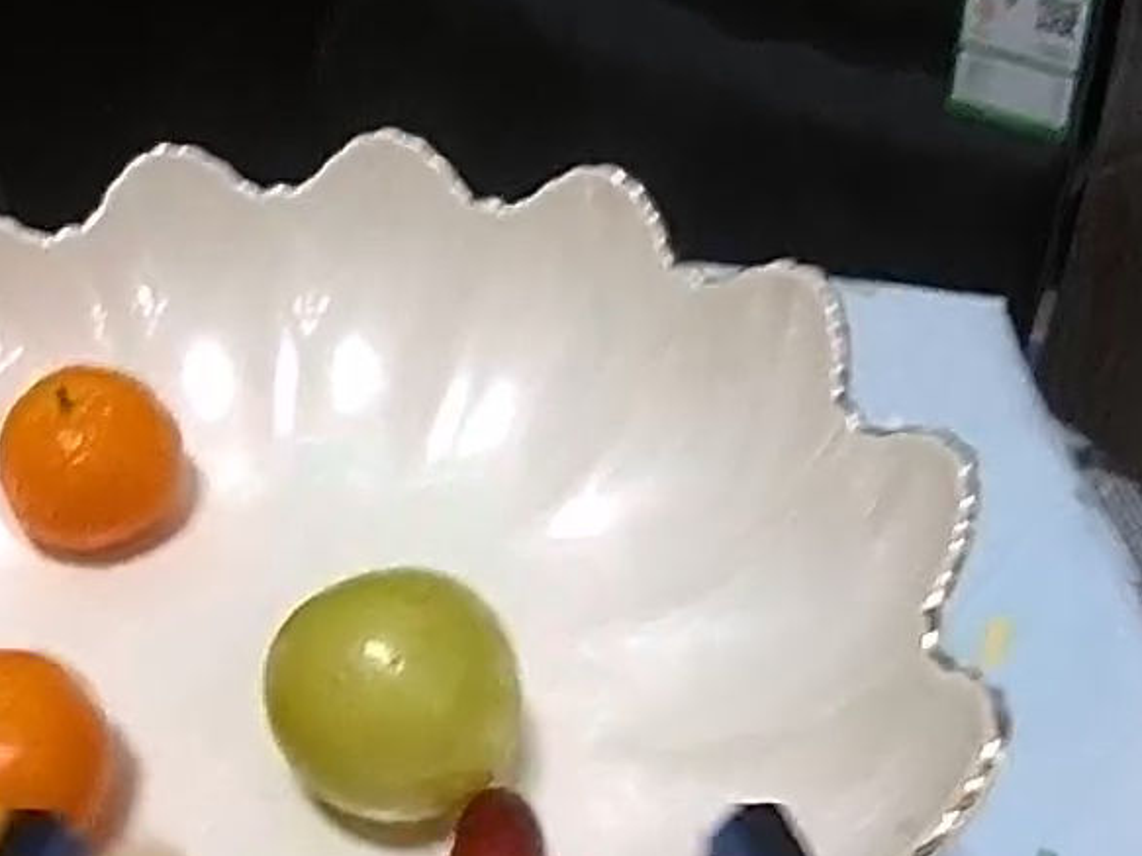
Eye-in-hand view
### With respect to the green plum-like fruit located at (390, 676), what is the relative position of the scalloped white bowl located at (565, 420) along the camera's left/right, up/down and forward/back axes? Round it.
Right 4 cm; up 5 cm; forward 8 cm

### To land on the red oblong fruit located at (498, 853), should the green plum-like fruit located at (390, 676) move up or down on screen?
Down

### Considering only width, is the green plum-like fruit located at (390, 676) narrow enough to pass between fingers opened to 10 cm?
Yes

